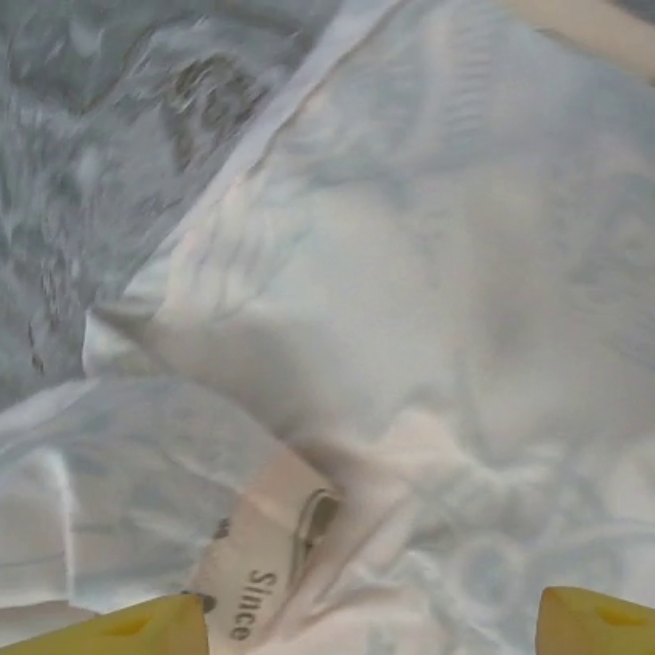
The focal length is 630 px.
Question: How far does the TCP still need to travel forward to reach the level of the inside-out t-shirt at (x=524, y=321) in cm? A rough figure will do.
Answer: about 10 centimetres

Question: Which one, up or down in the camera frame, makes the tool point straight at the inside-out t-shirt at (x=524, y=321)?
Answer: up

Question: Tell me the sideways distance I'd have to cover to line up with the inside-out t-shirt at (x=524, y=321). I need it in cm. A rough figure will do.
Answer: 5 centimetres to the right

